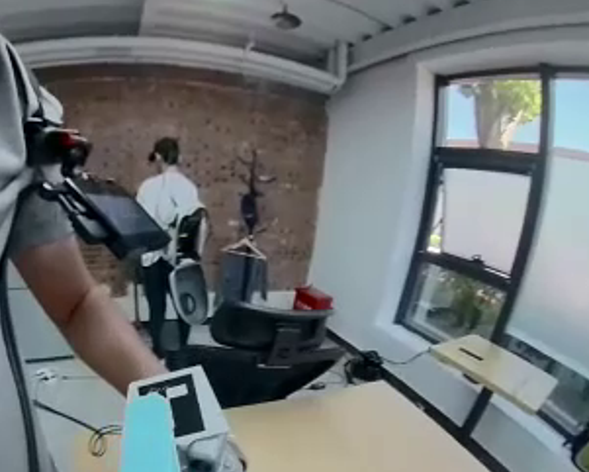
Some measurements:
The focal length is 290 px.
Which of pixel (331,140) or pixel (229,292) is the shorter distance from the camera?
Pixel (229,292)

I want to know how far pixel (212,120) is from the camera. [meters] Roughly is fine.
2.9 m

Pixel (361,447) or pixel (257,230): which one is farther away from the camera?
Pixel (257,230)

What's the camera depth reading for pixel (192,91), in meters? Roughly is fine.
2.7 m

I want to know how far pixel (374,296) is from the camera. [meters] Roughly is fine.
2.9 m

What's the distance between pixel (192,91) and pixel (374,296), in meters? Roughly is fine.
2.5 m

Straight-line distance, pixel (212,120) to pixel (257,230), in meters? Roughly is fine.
1.2 m

